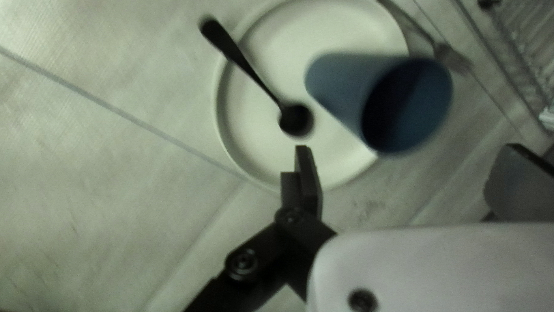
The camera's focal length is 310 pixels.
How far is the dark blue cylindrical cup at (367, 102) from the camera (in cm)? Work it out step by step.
Real size ≈ 12.9 cm
Edges: (317, 100), (448, 107)
Apparent size = sqrt((448 - 317)^2 + (107 - 100)^2) = 131 px
Depth = focal length * real size / apparent size = 310 * 12.9 / 131 = 30.5 cm
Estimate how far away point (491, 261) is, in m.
0.074
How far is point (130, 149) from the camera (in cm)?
35.0
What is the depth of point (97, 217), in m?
0.371
